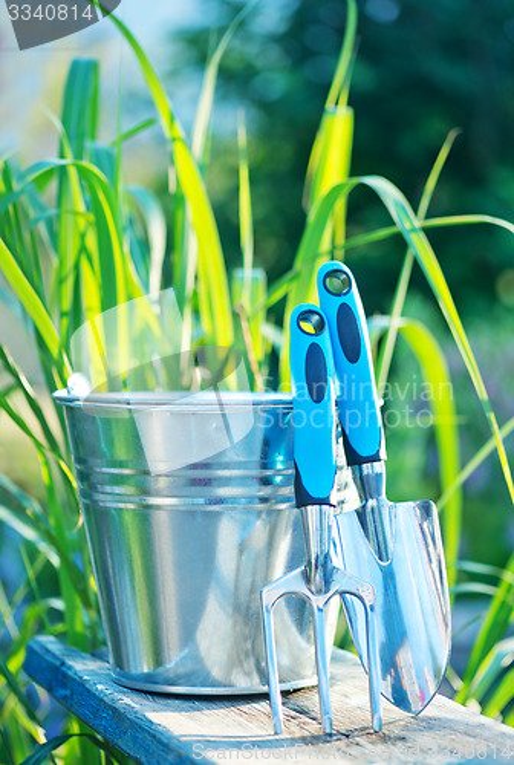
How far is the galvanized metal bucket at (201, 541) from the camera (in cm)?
141.0
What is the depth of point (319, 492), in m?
1.36
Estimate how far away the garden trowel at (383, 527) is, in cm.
140.0
